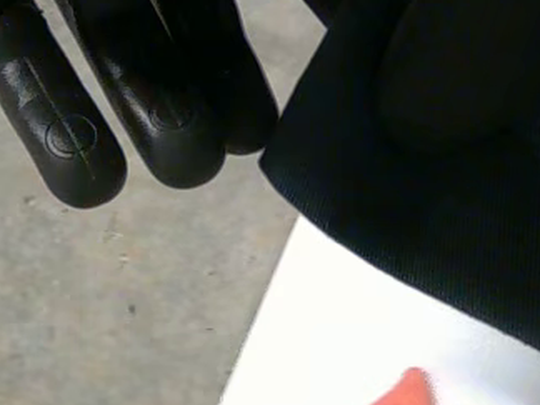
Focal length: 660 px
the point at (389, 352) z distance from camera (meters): 0.326
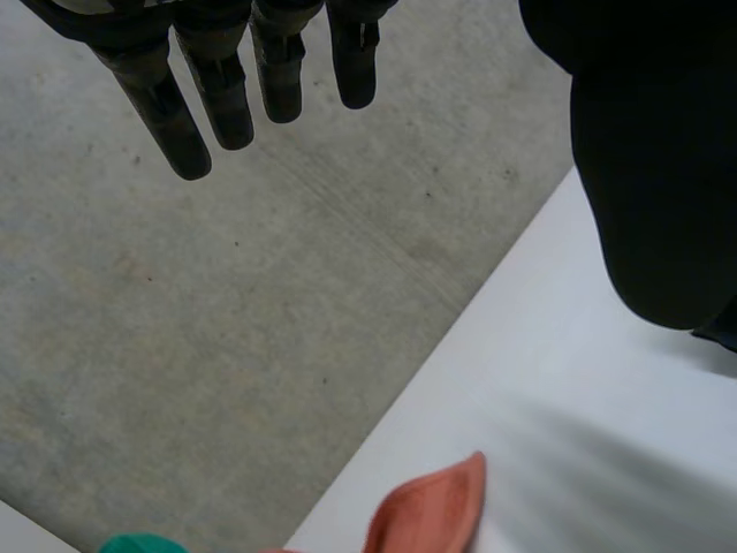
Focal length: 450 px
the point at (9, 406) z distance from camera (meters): 0.571
